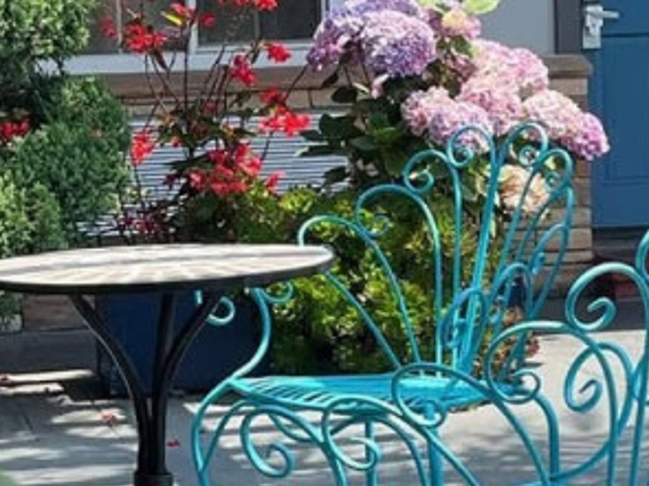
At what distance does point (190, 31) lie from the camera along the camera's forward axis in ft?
26.6

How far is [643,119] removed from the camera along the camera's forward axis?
9928 mm

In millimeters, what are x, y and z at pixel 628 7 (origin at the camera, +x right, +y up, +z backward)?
(1470, 1139, -9895)

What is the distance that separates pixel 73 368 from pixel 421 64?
6.19 ft

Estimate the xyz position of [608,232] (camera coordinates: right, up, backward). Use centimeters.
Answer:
(137, 5, -985)

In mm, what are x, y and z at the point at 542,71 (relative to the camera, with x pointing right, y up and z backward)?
(817, 643, -7652)

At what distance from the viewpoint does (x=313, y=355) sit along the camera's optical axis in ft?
23.8

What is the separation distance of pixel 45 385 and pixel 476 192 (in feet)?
6.01

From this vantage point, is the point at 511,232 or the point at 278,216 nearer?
the point at 511,232

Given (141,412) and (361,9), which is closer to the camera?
(141,412)

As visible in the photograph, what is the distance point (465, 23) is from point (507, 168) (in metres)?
0.59

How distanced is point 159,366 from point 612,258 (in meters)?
5.54

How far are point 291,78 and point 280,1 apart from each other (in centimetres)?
49

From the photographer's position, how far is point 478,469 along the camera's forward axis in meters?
5.99

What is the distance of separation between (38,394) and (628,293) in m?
3.03

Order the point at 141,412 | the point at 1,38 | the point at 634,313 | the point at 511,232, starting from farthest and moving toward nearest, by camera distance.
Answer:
1. the point at 634,313
2. the point at 1,38
3. the point at 511,232
4. the point at 141,412

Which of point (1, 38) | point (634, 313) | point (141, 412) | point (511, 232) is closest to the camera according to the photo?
point (141, 412)

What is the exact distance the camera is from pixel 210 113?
7772 millimetres

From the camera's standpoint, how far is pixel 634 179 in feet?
32.5

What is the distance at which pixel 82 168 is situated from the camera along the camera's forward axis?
675 centimetres

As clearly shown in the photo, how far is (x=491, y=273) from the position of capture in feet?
23.7

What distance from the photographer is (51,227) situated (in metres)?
6.63

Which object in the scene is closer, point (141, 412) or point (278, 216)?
point (141, 412)
